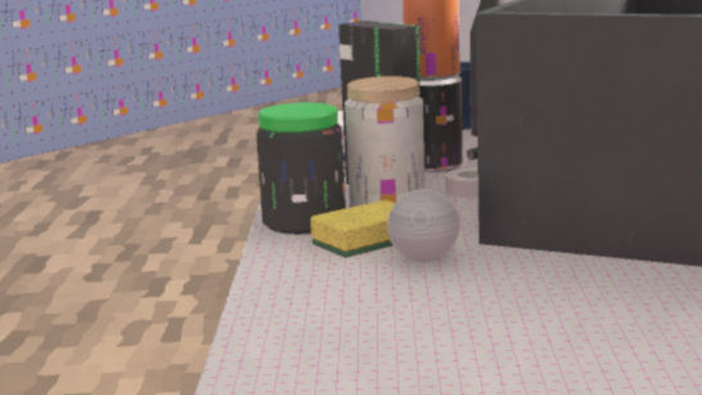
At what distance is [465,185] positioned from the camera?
1.29m

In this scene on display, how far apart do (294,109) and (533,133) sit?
0.26m

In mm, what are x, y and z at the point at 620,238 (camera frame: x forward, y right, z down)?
(1065, 244, 37)

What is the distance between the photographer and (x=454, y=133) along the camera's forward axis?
1.40m

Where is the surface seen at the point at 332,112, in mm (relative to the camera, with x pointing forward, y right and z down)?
(1174, -19, -84)

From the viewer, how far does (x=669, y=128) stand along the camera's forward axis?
3.347 ft

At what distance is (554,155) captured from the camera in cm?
107.3

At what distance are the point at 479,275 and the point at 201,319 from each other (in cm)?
180.7

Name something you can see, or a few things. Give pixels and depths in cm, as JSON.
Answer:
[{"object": "jar", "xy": [383, 138], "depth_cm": 119.0}, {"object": "can", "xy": [434, 22], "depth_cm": 136.0}, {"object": "ball", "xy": [423, 225], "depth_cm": 104.9}, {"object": "sponge", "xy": [352, 229], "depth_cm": 110.4}]

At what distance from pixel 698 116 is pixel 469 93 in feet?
2.05

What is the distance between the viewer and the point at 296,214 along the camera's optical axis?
3.854ft

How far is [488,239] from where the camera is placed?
1124mm

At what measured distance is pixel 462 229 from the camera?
1.18 metres

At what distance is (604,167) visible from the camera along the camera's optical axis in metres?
1.05
